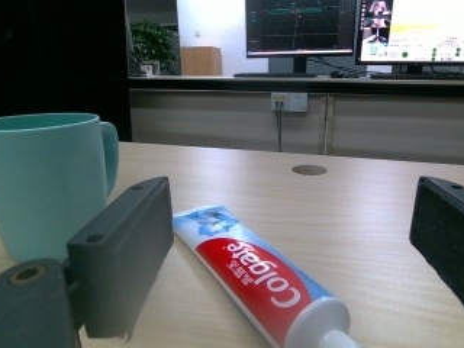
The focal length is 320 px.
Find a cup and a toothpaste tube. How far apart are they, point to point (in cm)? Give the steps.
Cup: pixel (42, 155), depth: about 20.2 cm
Toothpaste tube: pixel (300, 316), depth: about 13.6 cm
Offset in the image plane: about 17.5 cm
Depth offset = 20.2 - 13.6 = 6.6 cm
Distance = sqrt(offset in the image plane^2 + depth offset^2) = sqrt(17.5^2 + 6.6^2) = 18.7 cm
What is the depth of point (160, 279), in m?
0.21
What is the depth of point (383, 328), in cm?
17.2
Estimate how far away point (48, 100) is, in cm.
126.1
